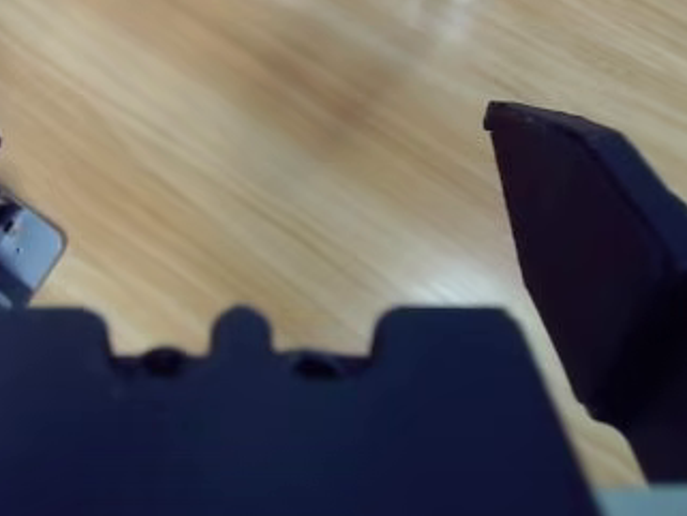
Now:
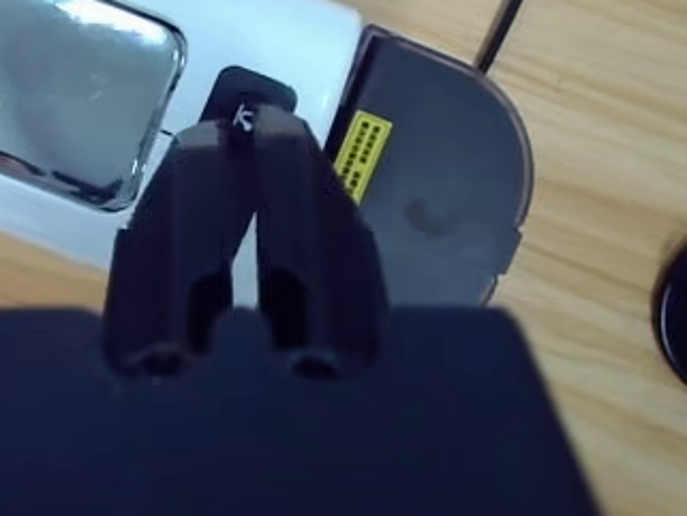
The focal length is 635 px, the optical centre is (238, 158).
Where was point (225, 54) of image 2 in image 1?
out of view
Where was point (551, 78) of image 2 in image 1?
out of view
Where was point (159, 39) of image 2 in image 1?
out of view
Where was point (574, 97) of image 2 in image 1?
out of view
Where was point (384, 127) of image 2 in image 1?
out of view
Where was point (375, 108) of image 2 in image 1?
out of view
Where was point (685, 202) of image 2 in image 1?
out of view
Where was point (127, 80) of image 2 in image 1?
out of view
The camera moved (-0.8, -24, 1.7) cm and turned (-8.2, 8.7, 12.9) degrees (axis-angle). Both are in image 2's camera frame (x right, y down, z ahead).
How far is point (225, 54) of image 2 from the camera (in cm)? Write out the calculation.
In image 1: out of view, so can't triangulate
Depth: about 15.5 cm
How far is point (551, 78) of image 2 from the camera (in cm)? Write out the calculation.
In image 1: out of view, so can't triangulate
Depth: about 36.4 cm
